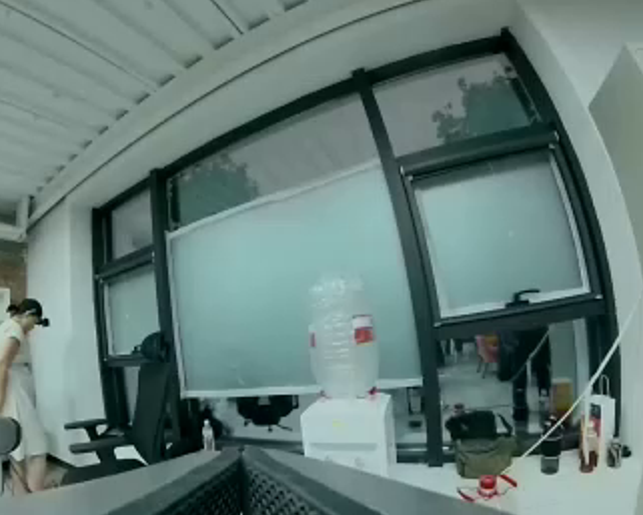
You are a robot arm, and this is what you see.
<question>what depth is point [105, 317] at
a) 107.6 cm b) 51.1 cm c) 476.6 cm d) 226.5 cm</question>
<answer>d</answer>
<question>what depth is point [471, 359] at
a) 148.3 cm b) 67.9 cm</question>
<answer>a</answer>
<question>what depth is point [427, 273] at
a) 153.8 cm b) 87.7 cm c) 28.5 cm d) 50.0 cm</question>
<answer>a</answer>
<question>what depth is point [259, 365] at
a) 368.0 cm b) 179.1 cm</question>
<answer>b</answer>
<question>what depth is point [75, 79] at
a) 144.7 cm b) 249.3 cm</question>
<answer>a</answer>
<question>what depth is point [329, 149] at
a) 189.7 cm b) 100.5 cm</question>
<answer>a</answer>
